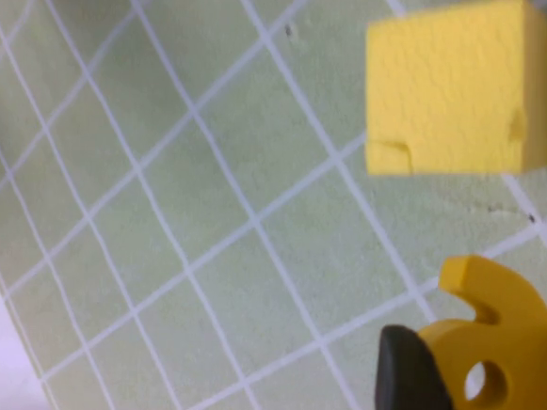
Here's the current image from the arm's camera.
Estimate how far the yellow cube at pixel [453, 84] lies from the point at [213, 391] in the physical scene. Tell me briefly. They're about 15.1 centimetres apart.
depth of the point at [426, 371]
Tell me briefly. Depth: 9.3 centimetres.
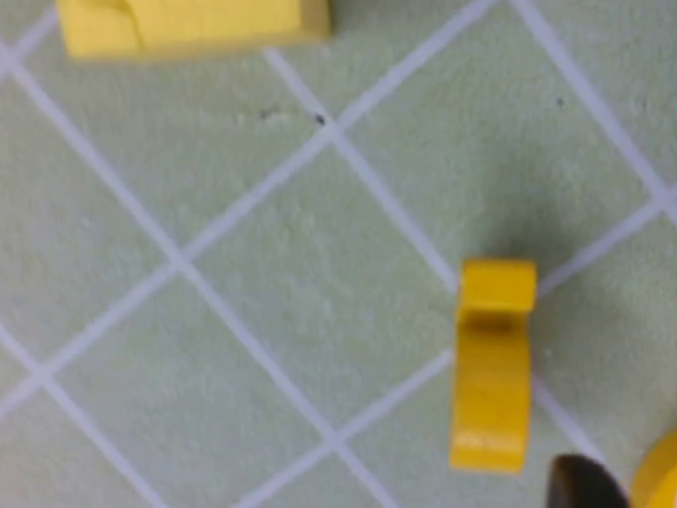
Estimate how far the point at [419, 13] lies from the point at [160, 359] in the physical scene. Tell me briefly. They're about 8.3 centimetres apart.
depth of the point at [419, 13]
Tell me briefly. Depth: 15.0 centimetres.
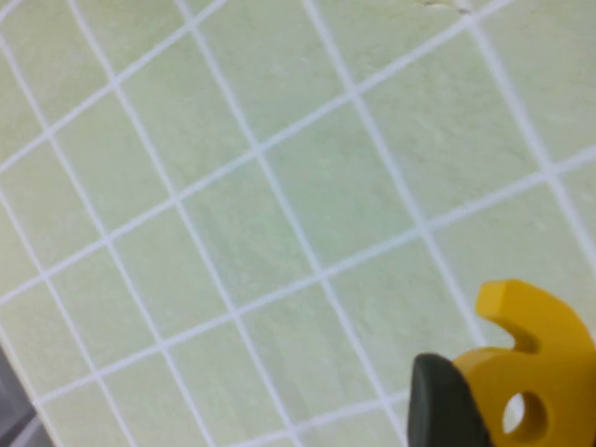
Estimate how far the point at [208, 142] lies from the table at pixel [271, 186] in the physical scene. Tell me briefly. They're about 2.8 centimetres apart.
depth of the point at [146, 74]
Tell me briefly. Depth: 21.7 centimetres.
